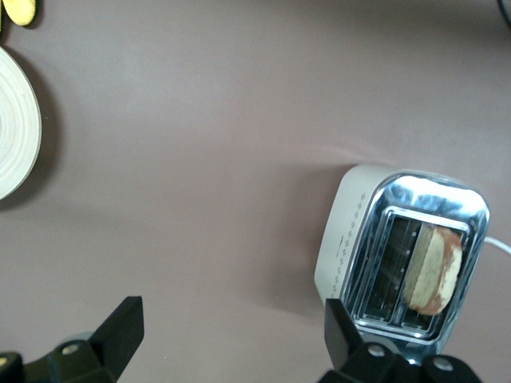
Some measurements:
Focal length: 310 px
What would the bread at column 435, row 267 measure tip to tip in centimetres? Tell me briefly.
The span of the bread at column 435, row 267 along its longest direction is 11.0 centimetres.

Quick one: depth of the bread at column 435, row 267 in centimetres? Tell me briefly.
The distance between the lens and the bread at column 435, row 267 is 35.8 centimetres.

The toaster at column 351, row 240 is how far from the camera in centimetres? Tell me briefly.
Along the camera's viewing axis, the toaster at column 351, row 240 is 40.1 centimetres out.

